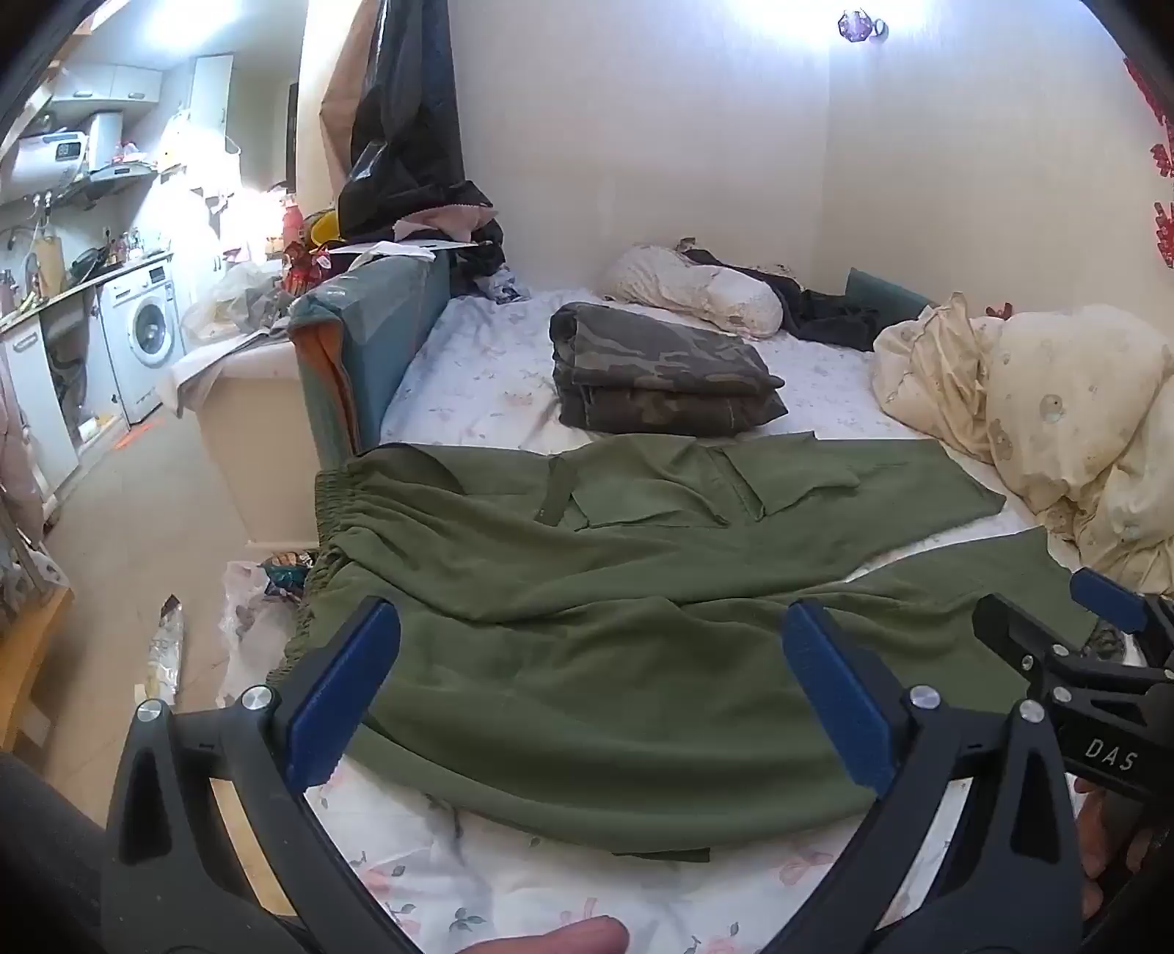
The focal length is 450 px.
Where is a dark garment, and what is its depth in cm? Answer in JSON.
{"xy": [629, 372], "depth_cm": 55.5}
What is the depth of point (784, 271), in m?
1.624
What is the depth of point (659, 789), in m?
0.219
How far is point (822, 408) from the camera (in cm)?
75.7
